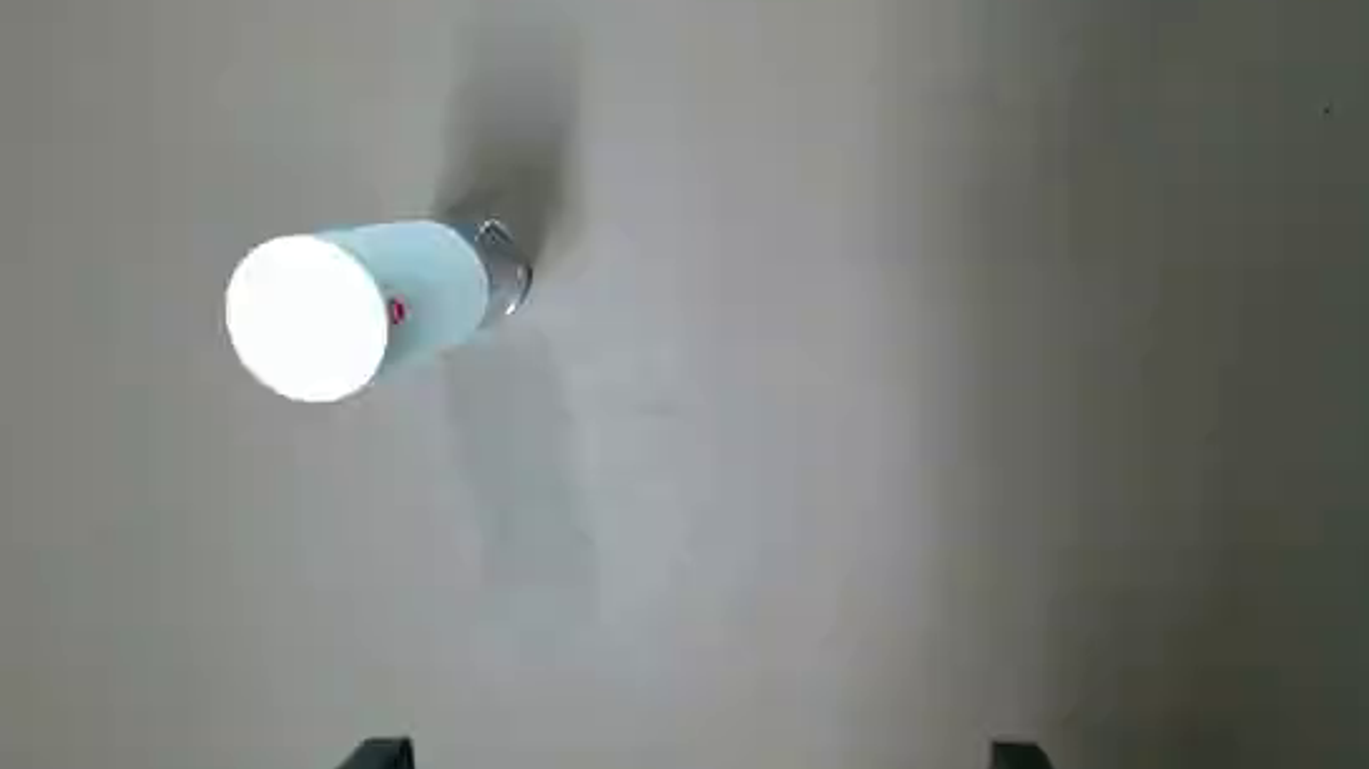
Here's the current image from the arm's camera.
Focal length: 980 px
how wide is the white cap, more than 9 cm? (Y/N)

N.

Depth of the white cap from the viewer in cm?

34.2

